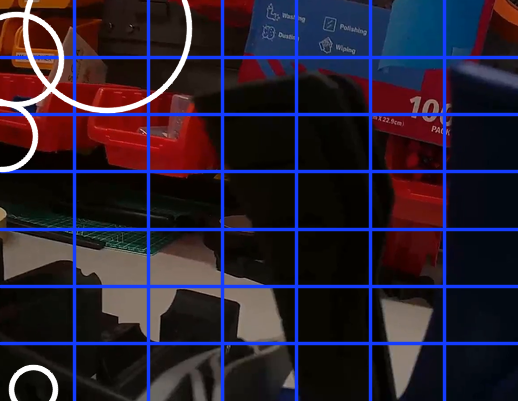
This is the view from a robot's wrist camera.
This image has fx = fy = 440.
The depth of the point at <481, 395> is 8.3cm.
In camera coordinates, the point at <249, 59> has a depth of 34.9cm.
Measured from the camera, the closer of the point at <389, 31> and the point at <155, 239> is the point at <389, 31>.
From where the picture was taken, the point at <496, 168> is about 7.0cm away.
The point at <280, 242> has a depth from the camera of 8.2cm.
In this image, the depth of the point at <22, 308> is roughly 20.3cm.
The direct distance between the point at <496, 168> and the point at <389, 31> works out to 27.1cm.
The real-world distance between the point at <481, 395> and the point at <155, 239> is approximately 44.1cm.
